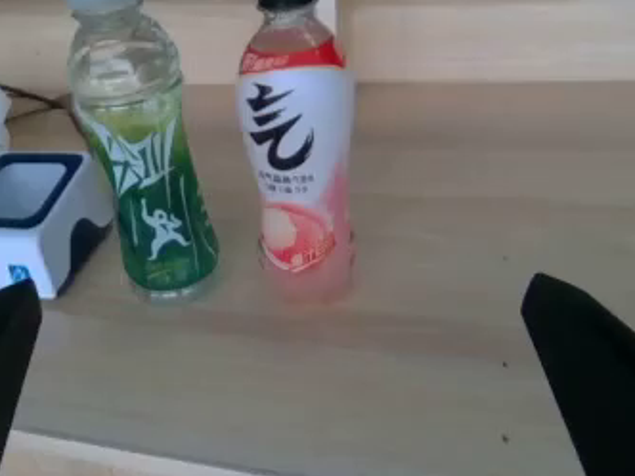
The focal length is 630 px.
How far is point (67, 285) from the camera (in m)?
0.498
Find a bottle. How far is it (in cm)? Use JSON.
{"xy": [125, 77], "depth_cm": 34.5}
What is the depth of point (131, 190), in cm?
39.6
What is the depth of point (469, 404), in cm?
36.6
